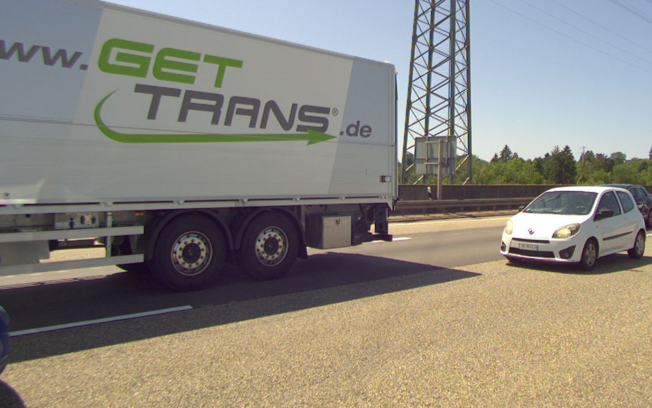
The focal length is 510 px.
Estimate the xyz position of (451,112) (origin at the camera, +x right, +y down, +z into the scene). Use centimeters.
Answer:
(1409, -987, 5682)

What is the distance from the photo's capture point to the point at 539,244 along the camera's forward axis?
29.7 ft

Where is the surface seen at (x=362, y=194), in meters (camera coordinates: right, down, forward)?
(0.65, -0.15, 9.08)

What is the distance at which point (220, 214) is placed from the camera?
26.7 ft

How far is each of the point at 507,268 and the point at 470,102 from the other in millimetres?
55403

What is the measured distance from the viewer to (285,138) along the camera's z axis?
8.10 m

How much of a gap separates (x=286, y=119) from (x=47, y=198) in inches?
136

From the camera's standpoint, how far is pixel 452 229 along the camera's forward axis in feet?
55.4

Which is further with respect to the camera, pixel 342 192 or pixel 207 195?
pixel 342 192

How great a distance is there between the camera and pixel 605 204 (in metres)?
10.1

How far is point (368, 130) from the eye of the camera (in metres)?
9.14

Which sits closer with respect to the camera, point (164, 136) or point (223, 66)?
point (164, 136)

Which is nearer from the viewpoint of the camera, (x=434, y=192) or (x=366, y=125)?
(x=366, y=125)

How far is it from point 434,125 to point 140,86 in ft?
197

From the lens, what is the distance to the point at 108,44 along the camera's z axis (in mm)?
6439

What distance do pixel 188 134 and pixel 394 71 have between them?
14.0 ft

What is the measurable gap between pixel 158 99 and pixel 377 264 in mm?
4849

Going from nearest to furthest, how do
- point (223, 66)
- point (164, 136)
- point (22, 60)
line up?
point (22, 60), point (164, 136), point (223, 66)

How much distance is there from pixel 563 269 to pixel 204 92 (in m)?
6.69

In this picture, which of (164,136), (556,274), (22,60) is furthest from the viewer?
(556,274)

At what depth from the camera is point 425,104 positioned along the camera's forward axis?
64017 millimetres

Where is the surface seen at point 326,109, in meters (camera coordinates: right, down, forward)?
(0.01, -1.52, 8.55)

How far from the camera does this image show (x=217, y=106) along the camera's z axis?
7336 mm
